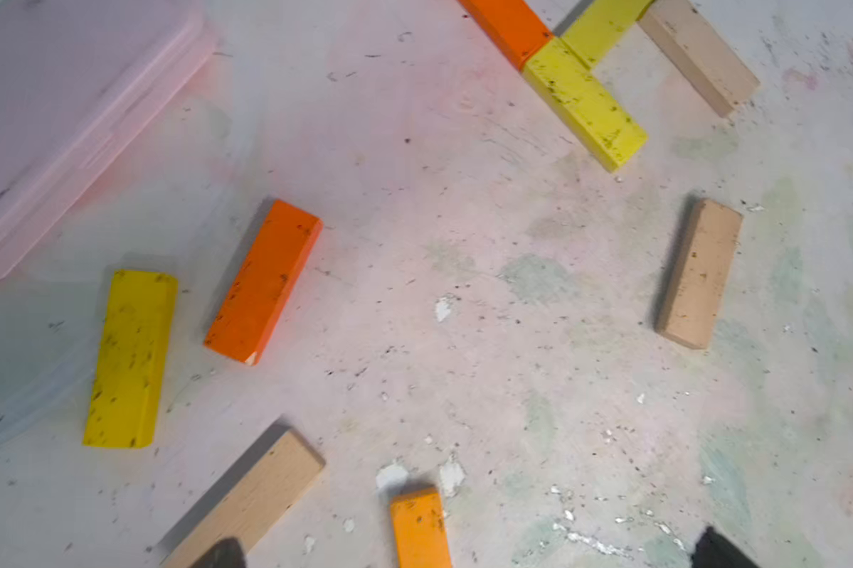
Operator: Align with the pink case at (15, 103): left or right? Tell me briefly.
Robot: Hmm, left.
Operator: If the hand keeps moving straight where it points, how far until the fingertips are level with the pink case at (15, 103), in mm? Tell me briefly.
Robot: Approximately 204 millimeters.
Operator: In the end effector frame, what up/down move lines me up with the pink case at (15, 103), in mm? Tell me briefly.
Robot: 48 millimeters up relative to the gripper axis.
